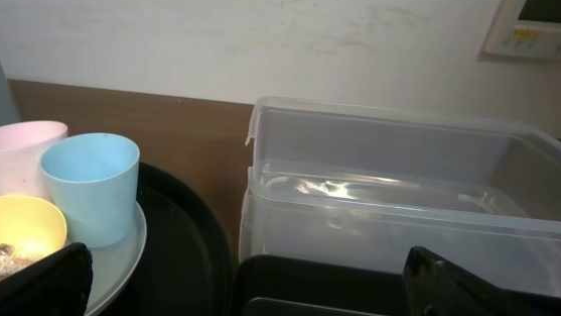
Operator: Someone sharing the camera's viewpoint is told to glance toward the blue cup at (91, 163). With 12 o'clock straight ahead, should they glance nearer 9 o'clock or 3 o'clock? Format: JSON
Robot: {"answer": "9 o'clock"}
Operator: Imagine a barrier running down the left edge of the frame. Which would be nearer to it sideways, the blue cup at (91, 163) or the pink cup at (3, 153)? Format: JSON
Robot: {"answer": "the pink cup"}
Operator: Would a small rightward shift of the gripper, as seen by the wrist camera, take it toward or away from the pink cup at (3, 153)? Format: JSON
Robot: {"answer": "away from"}
